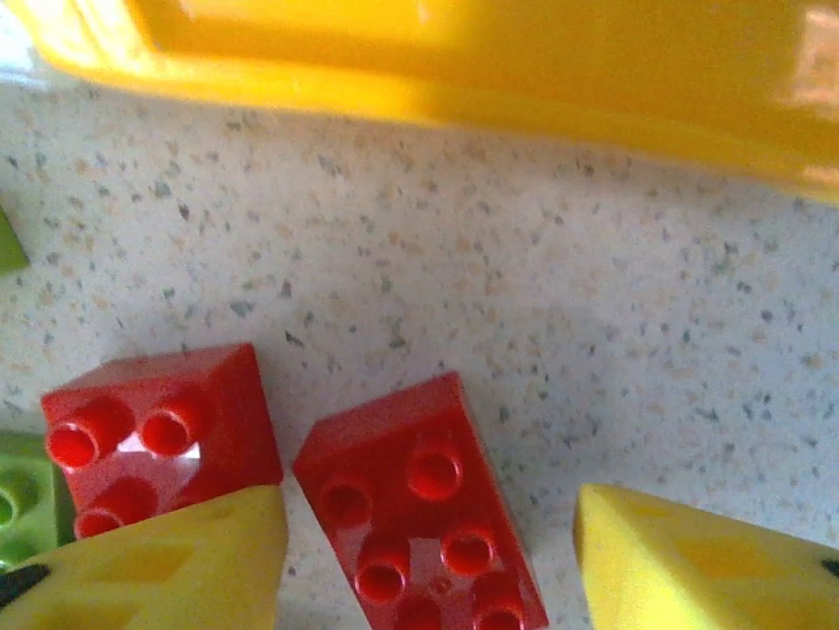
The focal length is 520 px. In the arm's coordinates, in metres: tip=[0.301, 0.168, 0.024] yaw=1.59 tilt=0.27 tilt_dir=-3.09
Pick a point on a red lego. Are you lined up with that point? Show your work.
Red lego: at (413, 499)
Where the gripper would land: (429, 511)
Gap right in the picture ≈ -0.002 m
Gap up in the picture ≈ 0.003 m
Picture right, in the arm's axes = (cos(yaw), sin(yaw)) = (cos(1.59), sin(1.59)) = (-0.019, 1.000)
Picture up, in the arm's axes = (-sin(yaw), cos(yaw)) = (-1.000, -0.019)
Move = gap right × picture right + gap up × picture up = -0.002 × (-0.019, 1.000) + 0.003 × (-1.000, -0.019) = (-0.003, -0.002) m
Goal = tip + move = (0.301, 0.168) + (-0.003, -0.002) = (0.298, 0.166) m
Length of the move = √((-0.003)² + (-0.002)²) = 0.004 m
Lined up (within 0.02 m)? 0.004 < 0.02, so yes
